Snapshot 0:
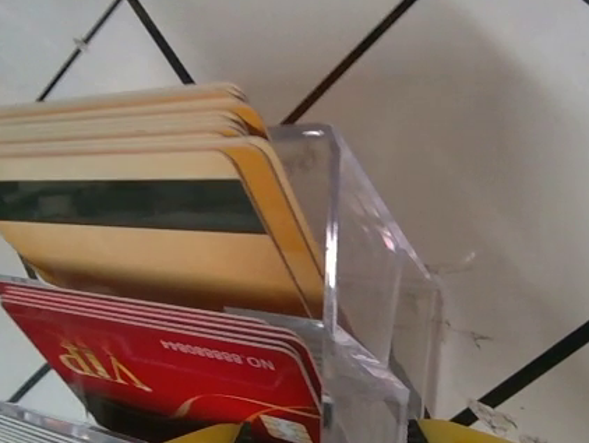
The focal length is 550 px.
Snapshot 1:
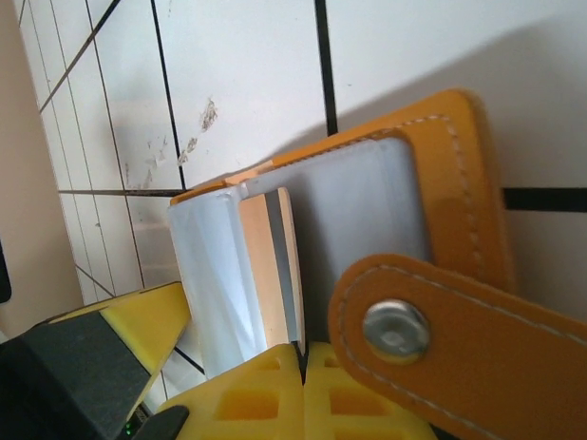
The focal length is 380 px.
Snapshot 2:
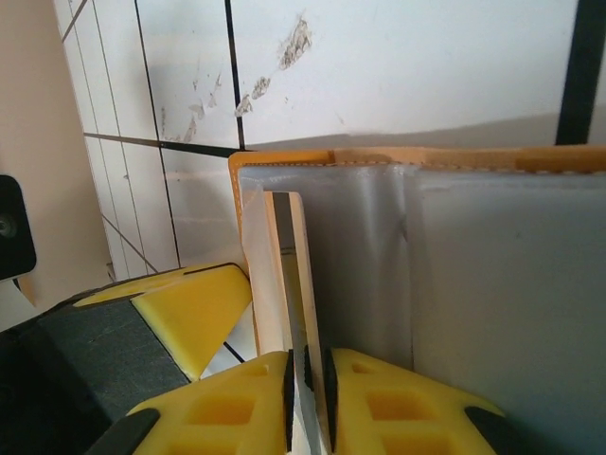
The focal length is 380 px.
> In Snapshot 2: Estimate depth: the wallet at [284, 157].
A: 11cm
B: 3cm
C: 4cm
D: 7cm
A
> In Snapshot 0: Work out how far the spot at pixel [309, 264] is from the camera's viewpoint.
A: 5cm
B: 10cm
B
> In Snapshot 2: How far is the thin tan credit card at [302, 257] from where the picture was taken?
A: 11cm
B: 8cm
B
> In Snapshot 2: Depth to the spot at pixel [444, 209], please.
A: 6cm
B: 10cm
A
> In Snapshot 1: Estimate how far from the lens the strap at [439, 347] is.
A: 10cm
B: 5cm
B
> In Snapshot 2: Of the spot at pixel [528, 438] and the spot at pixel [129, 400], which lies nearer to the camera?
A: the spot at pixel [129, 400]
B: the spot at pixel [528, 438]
B
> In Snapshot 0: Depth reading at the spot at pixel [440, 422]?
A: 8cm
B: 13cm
A
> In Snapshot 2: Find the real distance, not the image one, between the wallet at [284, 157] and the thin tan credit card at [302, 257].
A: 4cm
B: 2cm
A
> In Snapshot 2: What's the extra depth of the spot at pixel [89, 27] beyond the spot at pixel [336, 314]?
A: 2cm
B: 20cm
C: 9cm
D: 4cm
B
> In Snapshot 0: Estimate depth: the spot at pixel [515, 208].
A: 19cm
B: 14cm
B
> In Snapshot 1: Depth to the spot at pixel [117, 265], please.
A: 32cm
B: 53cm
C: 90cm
A
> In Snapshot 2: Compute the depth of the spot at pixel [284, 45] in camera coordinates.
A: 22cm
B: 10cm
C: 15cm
B
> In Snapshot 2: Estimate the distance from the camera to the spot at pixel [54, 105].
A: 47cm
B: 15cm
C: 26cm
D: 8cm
A
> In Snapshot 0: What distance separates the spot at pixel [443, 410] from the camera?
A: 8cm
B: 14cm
B
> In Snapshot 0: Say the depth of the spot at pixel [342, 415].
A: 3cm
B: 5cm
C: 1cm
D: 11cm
D
